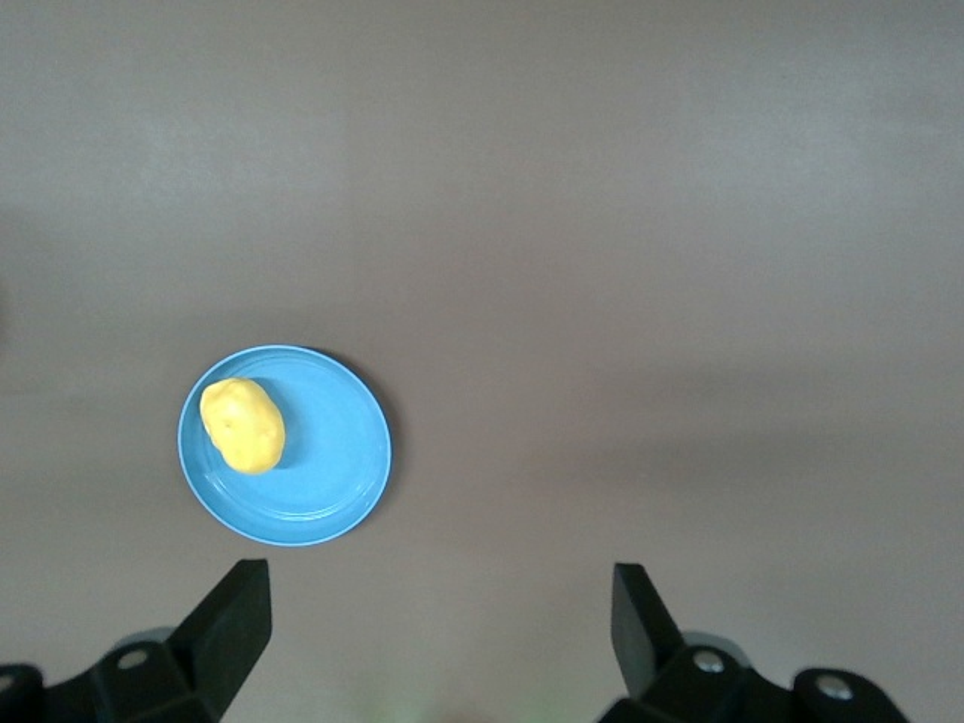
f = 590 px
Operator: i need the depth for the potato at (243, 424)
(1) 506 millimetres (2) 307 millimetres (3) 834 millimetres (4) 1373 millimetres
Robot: 1
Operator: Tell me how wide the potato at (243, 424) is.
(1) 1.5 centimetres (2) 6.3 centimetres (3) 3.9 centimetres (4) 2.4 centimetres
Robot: 2
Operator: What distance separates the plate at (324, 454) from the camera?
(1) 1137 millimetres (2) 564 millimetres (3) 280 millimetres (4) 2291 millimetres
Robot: 2
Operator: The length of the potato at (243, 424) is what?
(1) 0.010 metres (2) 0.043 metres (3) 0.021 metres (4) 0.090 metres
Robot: 4
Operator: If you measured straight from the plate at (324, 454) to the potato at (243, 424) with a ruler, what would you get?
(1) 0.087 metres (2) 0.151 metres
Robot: 1
